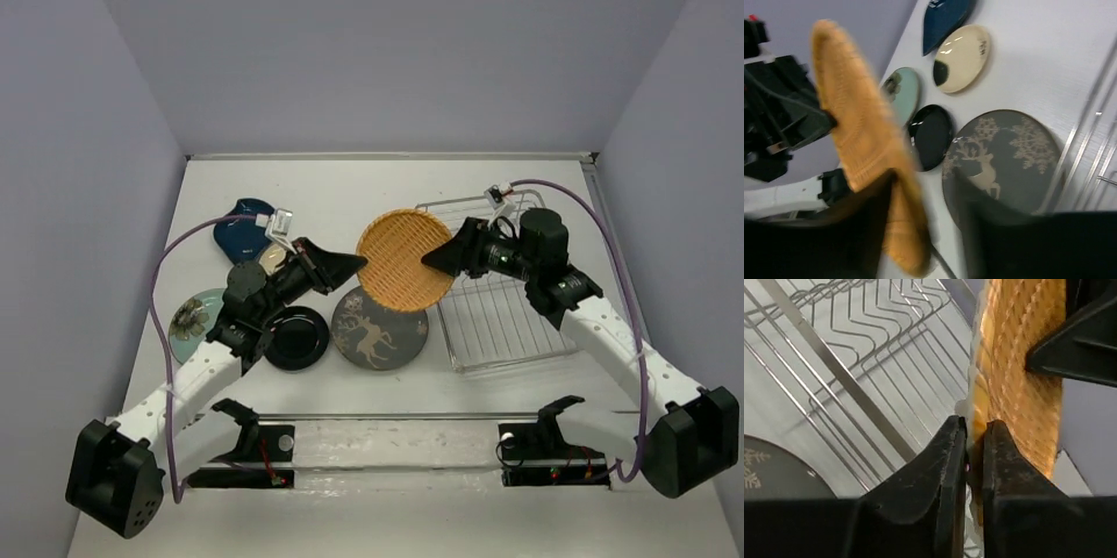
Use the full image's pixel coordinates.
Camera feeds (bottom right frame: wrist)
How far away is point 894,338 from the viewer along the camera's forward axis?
598 millimetres

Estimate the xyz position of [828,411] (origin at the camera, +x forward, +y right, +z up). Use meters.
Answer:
(0.464, -0.104, 0.009)

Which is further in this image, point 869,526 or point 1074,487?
point 1074,487

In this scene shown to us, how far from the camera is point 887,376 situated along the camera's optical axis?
55.3 centimetres

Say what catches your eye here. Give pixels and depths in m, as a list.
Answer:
- orange woven-look plate [1019, 354]: 0.229 m

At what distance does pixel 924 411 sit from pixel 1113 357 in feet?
1.13

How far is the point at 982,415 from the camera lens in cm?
13.1

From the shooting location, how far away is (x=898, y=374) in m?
0.57

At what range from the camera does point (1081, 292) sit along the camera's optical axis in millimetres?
287

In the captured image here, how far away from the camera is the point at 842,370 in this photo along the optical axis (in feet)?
1.15

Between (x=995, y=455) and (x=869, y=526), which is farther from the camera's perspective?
(x=995, y=455)

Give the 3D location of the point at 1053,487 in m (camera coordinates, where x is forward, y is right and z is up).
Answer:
(0.085, 0.025, -0.014)

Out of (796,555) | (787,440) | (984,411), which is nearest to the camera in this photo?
(796,555)

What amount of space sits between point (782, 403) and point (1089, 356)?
29.9 centimetres

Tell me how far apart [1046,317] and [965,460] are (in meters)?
0.15

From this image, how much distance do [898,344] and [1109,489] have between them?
0.52 metres

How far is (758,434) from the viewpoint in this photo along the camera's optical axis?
0.40m

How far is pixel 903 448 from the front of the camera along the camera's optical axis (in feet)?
1.21
